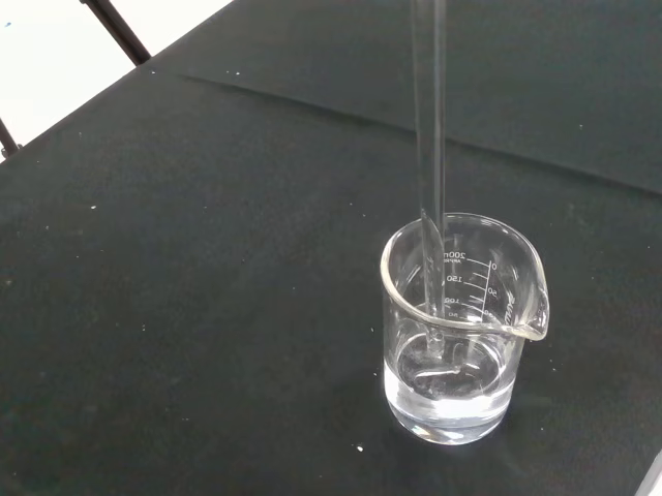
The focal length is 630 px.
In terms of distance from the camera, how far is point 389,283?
0.875 ft

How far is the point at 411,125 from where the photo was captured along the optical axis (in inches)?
20.03

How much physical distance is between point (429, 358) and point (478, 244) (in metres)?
0.06

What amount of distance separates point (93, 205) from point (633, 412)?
1.212ft

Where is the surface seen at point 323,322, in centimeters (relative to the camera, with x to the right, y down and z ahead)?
(-0.6, 4.4, 37.3)

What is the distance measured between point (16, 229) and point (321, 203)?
0.21 m

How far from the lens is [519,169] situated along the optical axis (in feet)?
1.52

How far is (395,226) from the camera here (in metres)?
0.43

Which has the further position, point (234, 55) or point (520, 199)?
point (234, 55)

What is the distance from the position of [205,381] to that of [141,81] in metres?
0.34

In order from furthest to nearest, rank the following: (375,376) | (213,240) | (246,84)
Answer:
(246,84) → (213,240) → (375,376)

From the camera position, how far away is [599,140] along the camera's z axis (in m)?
0.48

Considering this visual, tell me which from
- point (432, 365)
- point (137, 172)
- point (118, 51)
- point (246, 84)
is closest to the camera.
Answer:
point (432, 365)

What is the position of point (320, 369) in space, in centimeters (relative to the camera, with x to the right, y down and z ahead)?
(-0.8, 6.7, 35.0)

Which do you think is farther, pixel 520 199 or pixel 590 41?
pixel 590 41

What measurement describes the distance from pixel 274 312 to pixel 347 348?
0.05m

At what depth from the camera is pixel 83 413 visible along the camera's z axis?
1.107ft

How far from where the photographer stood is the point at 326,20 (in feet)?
2.11

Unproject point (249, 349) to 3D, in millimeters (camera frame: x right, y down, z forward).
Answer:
(-48, 58, 361)

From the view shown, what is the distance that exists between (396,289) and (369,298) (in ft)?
0.31

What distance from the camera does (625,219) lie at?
42.1 cm

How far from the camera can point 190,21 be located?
712 mm
